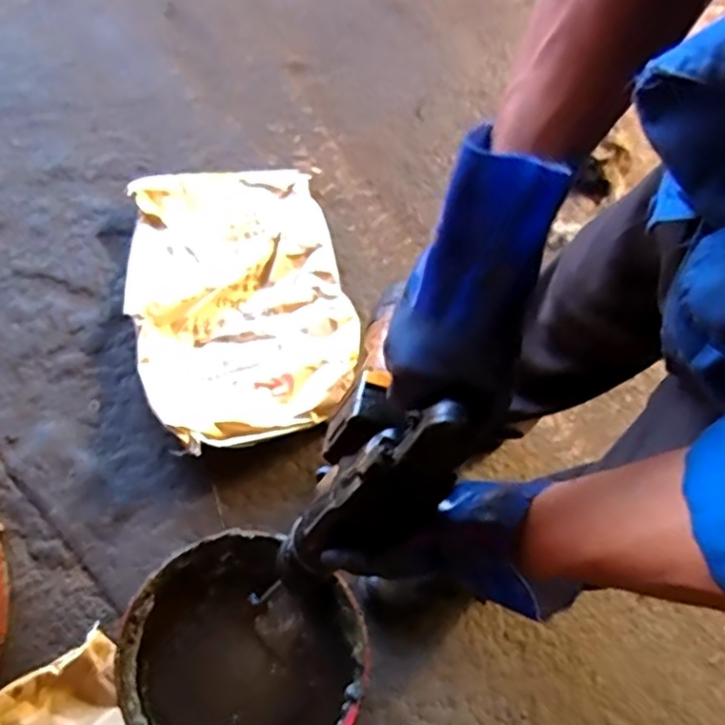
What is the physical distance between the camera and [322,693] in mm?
820

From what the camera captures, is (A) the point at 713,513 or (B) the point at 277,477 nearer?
(A) the point at 713,513

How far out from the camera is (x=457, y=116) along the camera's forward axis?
1.738 metres

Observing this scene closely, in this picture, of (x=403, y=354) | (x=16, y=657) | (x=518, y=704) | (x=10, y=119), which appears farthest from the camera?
(x=10, y=119)

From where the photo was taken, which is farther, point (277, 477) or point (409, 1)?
point (409, 1)

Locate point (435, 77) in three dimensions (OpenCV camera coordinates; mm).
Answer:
(175, -714, 1810)

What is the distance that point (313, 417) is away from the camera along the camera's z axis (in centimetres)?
125.6

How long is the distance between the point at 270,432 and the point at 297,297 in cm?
31.5

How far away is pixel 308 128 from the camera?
1.644 m

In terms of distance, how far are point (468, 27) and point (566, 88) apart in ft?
5.610

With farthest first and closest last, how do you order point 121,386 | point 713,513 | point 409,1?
1. point 409,1
2. point 121,386
3. point 713,513

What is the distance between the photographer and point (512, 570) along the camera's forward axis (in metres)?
0.507

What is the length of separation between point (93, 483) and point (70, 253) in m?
0.505

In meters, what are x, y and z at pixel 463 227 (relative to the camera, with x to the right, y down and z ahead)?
(0.058, -0.080, 0.423)

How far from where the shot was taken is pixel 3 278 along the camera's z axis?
1.361 meters

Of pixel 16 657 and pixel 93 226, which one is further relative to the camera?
pixel 93 226

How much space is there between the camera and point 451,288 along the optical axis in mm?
443

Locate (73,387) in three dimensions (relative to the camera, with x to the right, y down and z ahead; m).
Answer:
(-0.569, 0.049, 1.272)

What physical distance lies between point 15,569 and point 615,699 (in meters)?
1.100

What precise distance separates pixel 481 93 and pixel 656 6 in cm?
145.1

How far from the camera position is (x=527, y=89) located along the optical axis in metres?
0.427

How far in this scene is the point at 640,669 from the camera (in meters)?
1.261

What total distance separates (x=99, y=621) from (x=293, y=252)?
0.823 m
